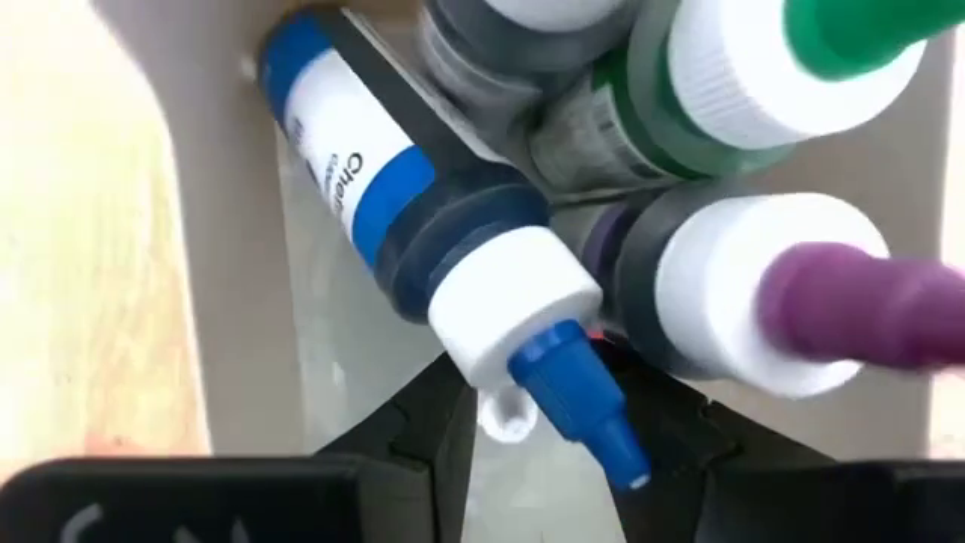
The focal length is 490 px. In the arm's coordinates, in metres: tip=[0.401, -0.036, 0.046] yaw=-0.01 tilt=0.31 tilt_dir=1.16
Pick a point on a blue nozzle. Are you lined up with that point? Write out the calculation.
Blue nozzle: pixel (570, 383)
Going straight down, the gripper lands at: (531, 357)
Offset right in the image ≈ -0.001 m
Offset up in the image ≈ 0.005 m (as if seen from straight overhead; perspective puts the point's pixel below the landing spot)
Image right, in the arm's axes = (cos(yaw), sin(yaw)) = (cos(-0.01), sin(-0.01)) = (1.000, -0.010)
Image up, in the arm's axes = (-sin(yaw), cos(yaw)) = (0.010, 1.000)
Move = offset right · image right + offset up · image up = -0.001 · (1.000, -0.010) + 0.005 · (0.010, 1.000) = (-0.001, 0.005) m
Target = tip + move = (0.401, -0.036) + (-0.001, 0.005) = (0.400, -0.031) m
Distance to move = √((-0.001)² + 0.005²) = 0.005 m
Lined up (within 0.02 m)? 0.005 < 0.02, so yes
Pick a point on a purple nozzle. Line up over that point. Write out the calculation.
Purple nozzle: pixel (784, 293)
Going straight down, the gripper lands at: (531, 357)
Offset right in the image ≈ 0.022 m
Offset up in the image ≈ 0.020 m
Image right, in the arm's axes = (cos(yaw), sin(yaw)) = (cos(-0.01), sin(-0.01)) = (1.000, -0.010)
Image up, in the arm's axes = (-sin(yaw), cos(yaw)) = (0.010, 1.000)
Move = offset right · image right + offset up · image up = 0.022 · (1.000, -0.010) + 0.020 · (0.010, 1.000) = (0.022, 0.020) m
Target = tip + move = (0.401, -0.036) + (0.022, 0.020) = (0.423, -0.016) m
Distance to move = √(0.022² + 0.020²) = 0.030 m
Lined up before the move (within 0.02 m)? 0.030 ≥ 0.02, so no
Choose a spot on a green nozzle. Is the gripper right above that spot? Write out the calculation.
Green nozzle: pixel (854, 27)
Going straight down, the gripper lands at: (531, 357)
Offset right in the image ≈ 0.026 m
Offset up in the image ≈ 0.051 m
Image right, in the arm's axes = (cos(yaw), sin(yaw)) = (cos(-0.01), sin(-0.01)) = (1.000, -0.010)
Image up, in the arm's axes = (-sin(yaw), cos(yaw)) = (0.010, 1.000)
Move = offset right · image right + offset up · image up = 0.026 · (1.000, -0.010) + 0.051 · (0.010, 1.000) = (0.027, 0.051) m
Target = tip + move = (0.401, -0.036) + (0.027, 0.051) = (0.428, 0.015) m
Distance to move = √(0.027² + 0.051²) = 0.058 m
Lined up (within 0.02 m)? 0.058 ≥ 0.02, so no
